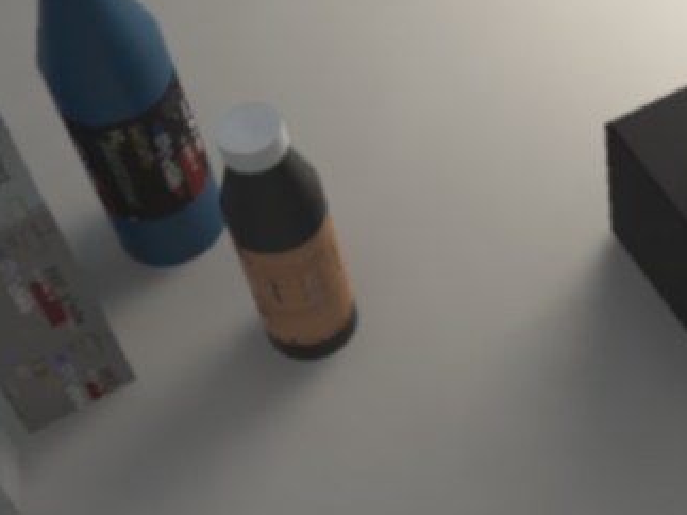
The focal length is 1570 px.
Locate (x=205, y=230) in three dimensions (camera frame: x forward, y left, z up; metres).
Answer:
(0.836, 0.073, 0.014)

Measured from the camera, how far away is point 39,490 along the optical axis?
30.54 inches

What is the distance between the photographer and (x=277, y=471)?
2.489ft

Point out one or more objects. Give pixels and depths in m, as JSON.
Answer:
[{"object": "bottle", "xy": [283, 235], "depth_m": 0.712}]

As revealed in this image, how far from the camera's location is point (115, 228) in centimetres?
83.5

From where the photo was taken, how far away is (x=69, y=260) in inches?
28.42

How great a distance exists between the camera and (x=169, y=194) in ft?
2.629

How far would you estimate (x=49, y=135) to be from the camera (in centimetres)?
91.7

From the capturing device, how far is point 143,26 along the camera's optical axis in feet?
2.424

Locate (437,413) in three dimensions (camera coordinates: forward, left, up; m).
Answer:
(0.762, -0.045, -0.076)

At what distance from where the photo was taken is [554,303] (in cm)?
78.8
